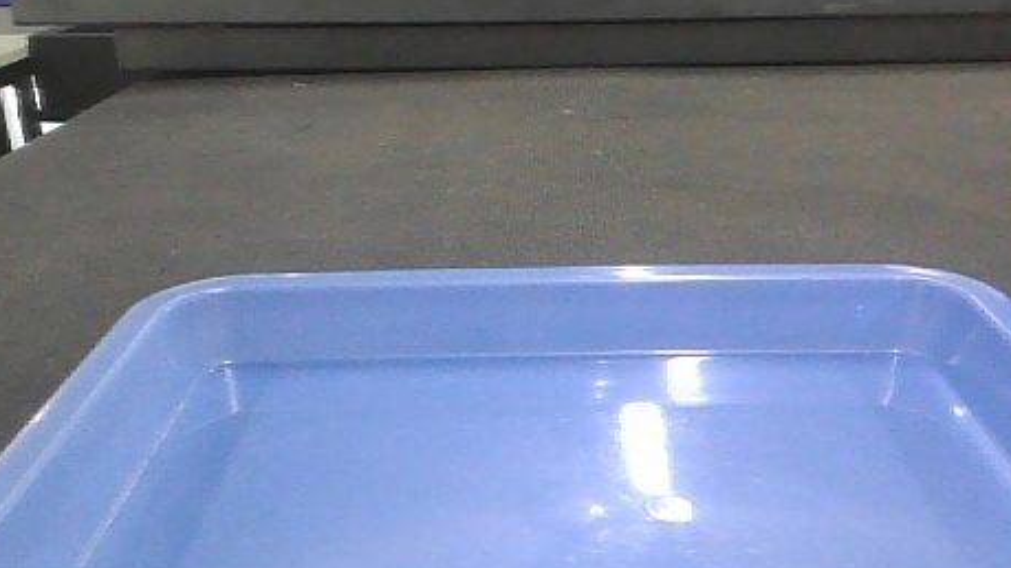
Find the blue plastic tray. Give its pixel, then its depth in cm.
(840, 531), 32.0 cm
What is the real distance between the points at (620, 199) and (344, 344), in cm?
25.5
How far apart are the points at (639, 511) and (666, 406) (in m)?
0.069
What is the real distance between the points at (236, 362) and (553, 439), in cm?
13.9
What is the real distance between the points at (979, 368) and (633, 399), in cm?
12.4
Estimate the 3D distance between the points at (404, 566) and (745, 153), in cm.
48.5
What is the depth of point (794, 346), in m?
0.429
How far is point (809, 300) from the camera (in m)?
0.429
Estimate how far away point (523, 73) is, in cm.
98.2
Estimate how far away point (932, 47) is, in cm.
97.2
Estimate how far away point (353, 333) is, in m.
0.432
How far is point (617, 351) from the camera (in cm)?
43.1
